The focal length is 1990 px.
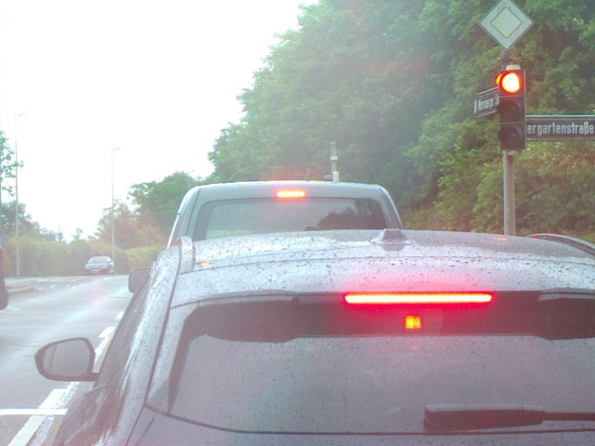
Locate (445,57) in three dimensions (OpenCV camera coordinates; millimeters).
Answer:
(4979, -5545, 66948)

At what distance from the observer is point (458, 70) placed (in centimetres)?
6883

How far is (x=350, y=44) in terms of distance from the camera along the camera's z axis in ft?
233

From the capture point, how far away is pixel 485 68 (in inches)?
2395

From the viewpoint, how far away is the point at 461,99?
211ft

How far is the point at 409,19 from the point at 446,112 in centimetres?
527

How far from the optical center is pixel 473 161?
55975 millimetres

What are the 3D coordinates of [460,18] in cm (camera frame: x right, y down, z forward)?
(508, -632, 6223)

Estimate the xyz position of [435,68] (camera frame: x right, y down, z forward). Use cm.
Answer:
(459, -508, 6601)

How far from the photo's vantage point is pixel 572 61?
5953 centimetres

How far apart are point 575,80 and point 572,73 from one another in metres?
0.20

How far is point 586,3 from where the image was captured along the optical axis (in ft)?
194

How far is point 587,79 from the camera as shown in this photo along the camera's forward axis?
57.6 m

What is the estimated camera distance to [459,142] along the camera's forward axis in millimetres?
58581
